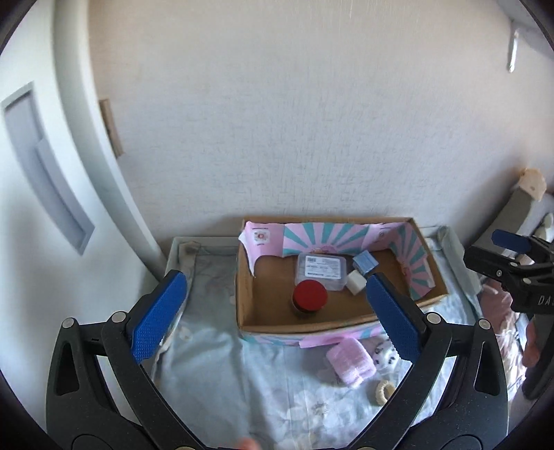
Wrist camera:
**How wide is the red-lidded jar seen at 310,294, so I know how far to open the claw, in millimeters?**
About 58 millimeters.

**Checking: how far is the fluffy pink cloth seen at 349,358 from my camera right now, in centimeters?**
About 26.5 centimeters.

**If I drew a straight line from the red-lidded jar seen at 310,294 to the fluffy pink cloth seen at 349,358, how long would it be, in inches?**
I get 4.9 inches.

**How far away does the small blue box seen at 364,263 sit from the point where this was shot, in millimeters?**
Looks like 367 millimeters.

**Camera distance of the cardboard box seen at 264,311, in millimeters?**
Roughly 336 millimeters.

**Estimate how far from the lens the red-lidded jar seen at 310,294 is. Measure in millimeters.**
Somewhere near 313 millimeters.

